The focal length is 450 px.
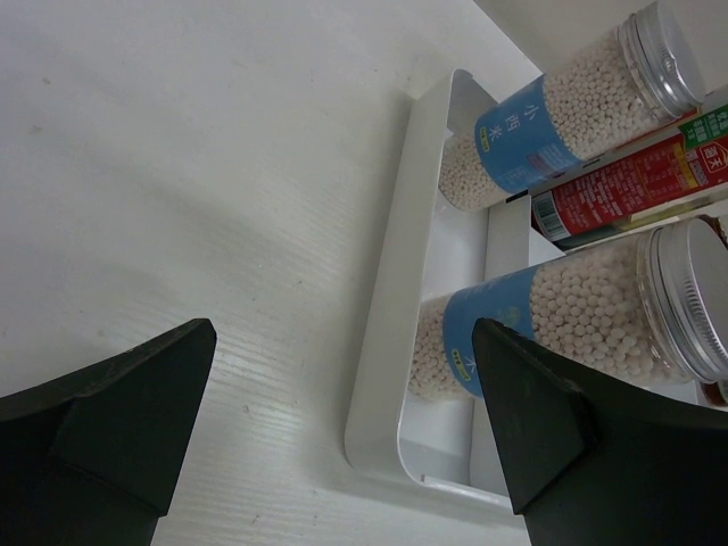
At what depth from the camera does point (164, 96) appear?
21.5cm

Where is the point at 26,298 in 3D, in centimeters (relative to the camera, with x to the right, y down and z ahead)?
(-12.0, 0.7, 16.0)

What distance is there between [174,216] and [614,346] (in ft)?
0.621

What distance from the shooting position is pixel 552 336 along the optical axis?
17.6cm

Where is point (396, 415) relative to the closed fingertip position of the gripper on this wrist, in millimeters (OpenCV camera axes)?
(22, 43, 43)

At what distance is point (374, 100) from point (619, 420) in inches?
11.17

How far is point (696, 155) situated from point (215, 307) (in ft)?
0.907

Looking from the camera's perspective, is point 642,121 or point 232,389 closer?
point 232,389

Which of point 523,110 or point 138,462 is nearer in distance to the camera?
point 138,462

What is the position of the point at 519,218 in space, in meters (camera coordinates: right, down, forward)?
(0.118, -0.043, 0.318)

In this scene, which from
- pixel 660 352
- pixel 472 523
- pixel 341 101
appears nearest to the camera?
pixel 660 352

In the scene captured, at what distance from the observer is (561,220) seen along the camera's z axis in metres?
0.315

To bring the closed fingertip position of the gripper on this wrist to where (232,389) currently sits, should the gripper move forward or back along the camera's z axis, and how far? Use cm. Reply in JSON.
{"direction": "forward", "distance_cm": 4.6}

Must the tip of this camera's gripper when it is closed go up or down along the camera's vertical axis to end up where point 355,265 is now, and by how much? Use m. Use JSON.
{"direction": "up", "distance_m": 0.024}

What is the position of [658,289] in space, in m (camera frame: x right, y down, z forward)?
(0.101, 0.003, 0.147)

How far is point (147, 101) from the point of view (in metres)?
0.209

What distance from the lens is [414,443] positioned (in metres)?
0.244

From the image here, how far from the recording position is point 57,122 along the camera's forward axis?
0.183 meters

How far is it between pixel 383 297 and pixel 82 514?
0.177 meters

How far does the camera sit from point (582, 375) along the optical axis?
0.091 meters

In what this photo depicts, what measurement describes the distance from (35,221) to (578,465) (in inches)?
7.65

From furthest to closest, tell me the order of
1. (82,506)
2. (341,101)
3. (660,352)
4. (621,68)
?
(341,101)
(621,68)
(660,352)
(82,506)

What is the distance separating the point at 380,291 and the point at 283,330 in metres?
0.061

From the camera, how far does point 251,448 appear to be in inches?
7.61

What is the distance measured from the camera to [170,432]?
11.7 cm

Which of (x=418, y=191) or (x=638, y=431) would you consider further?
(x=418, y=191)

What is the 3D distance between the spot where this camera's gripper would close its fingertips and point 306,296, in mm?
85
